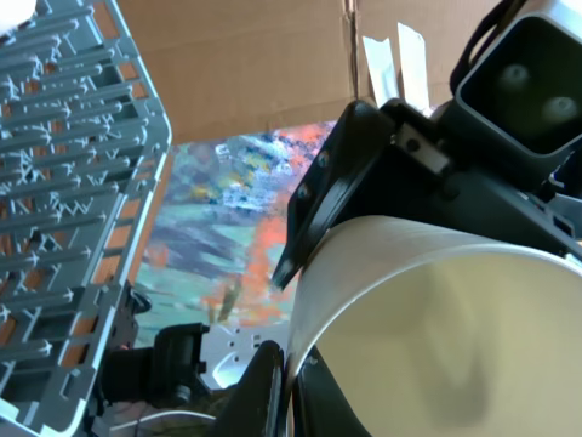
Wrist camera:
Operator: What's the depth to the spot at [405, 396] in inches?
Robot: Around 4.9 in.
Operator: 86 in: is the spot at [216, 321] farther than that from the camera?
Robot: Nope.
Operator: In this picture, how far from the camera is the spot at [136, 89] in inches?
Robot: Around 24.3 in.
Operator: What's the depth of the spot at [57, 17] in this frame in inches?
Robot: Around 18.6 in.
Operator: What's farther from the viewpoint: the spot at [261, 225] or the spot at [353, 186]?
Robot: The spot at [261, 225].
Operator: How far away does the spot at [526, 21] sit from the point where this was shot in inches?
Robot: Around 4.9 in.
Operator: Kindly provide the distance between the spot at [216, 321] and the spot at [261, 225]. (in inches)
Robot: Around 20.2 in.
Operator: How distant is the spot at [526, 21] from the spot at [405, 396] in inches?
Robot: Around 4.9 in.
